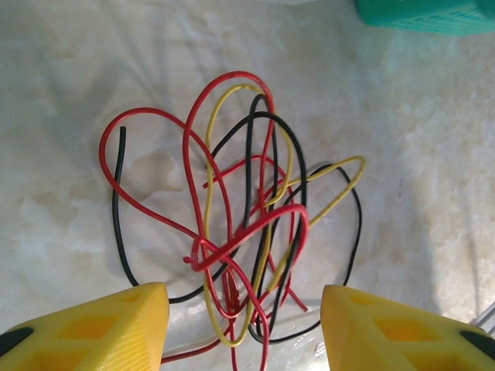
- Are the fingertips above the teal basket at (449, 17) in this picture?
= no
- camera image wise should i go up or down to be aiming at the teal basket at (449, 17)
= up
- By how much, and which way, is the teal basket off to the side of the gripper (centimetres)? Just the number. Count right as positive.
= 16.1
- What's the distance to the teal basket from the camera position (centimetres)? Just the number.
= 23.8
